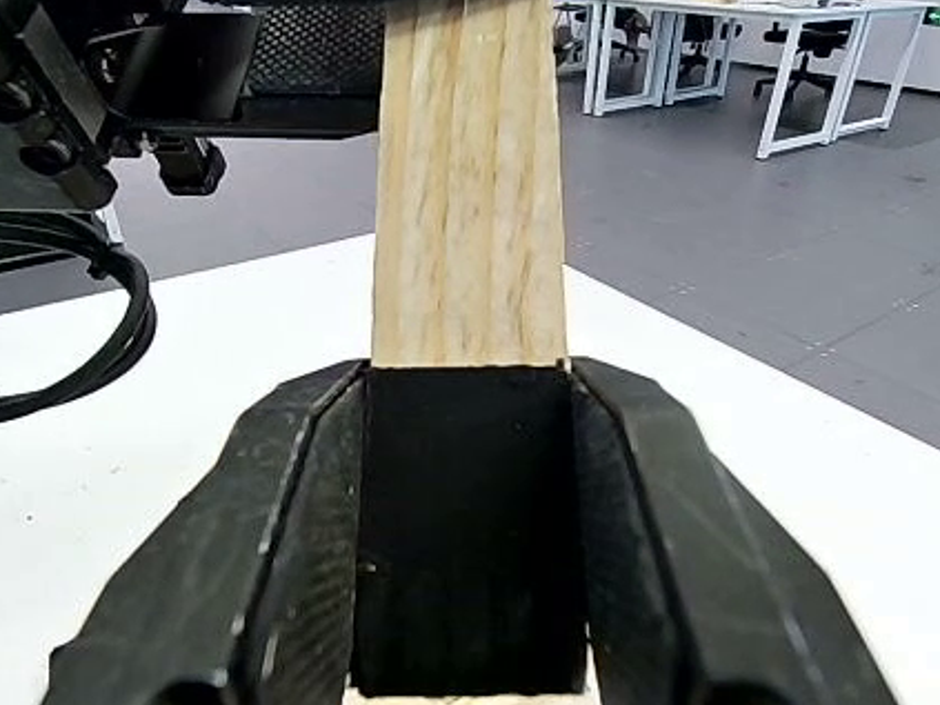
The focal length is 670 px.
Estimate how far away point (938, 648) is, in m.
0.30
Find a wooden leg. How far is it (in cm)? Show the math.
Location: (470, 252)
Opposite edges: (380, 172), (558, 169)
Apparent span = sqrt((558 - 380)**2 + (172 - 169)**2) = 178 px
Real span ~ 2.8 cm
Depth = focal length * real span / apparent span = 670 * 2.8 / 178 = 10.5 cm
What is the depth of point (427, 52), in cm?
10.9
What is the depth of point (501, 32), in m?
0.11
